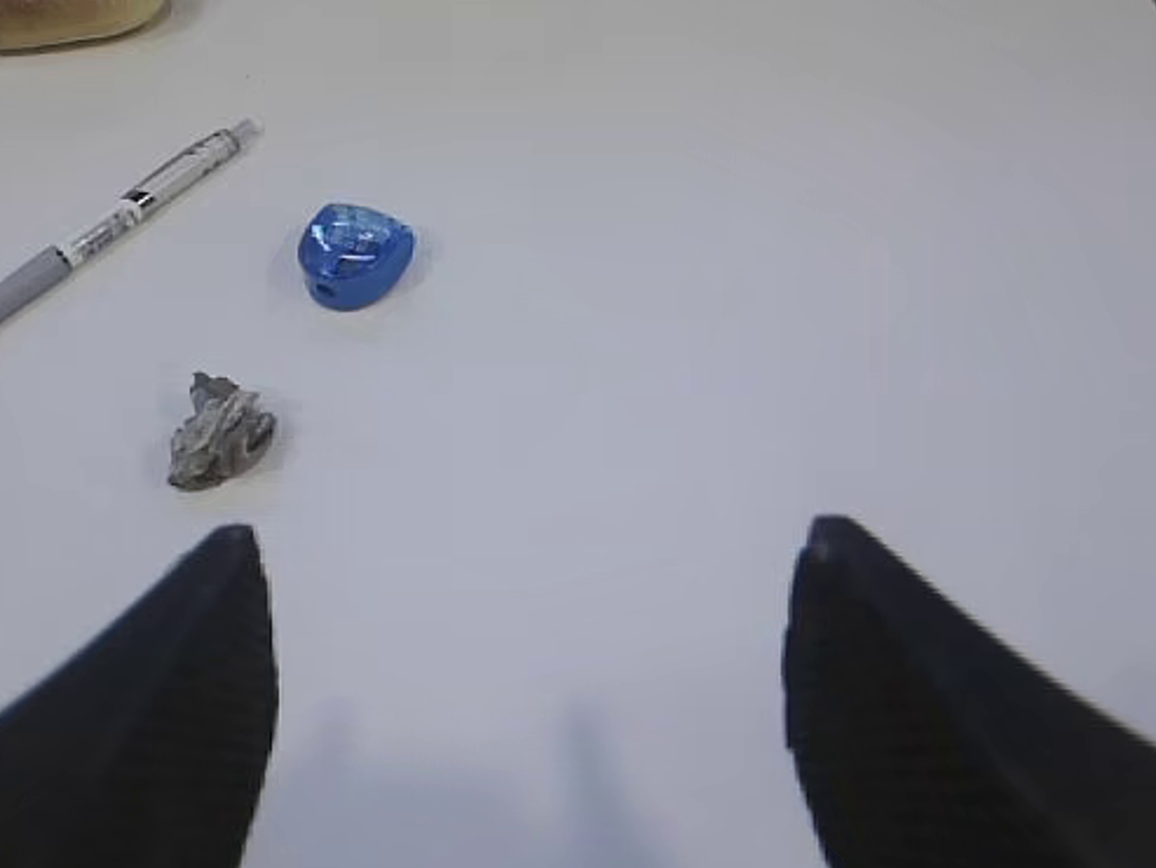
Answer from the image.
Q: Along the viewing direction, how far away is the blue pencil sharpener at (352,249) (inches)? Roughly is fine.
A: 16
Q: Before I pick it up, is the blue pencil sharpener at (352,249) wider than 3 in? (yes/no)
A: no
